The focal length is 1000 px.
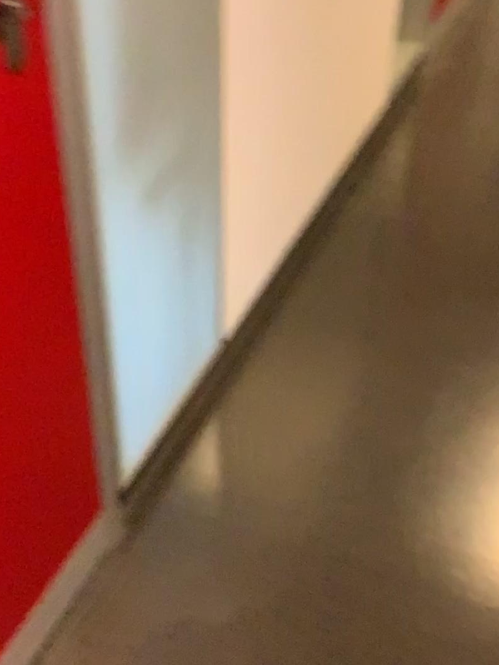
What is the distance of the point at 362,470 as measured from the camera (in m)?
1.95

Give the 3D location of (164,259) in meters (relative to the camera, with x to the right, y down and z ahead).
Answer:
(-0.15, -0.13, 1.75)

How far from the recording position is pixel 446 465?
196 cm

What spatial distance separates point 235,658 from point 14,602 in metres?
0.37

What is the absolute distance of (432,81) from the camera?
3.41 meters

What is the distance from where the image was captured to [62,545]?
1625 mm

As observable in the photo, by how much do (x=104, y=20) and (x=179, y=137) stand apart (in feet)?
1.23

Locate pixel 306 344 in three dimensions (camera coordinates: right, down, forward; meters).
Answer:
(0.13, 0.03, 2.26)

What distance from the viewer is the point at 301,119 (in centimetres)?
232

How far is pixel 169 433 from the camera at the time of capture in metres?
1.97

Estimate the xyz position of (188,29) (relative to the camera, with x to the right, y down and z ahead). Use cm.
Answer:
(-10, -48, 162)

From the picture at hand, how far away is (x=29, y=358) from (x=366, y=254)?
1354 millimetres

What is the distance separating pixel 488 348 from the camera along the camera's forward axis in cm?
226

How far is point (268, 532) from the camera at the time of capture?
1.83m

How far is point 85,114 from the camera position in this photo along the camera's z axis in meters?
1.35
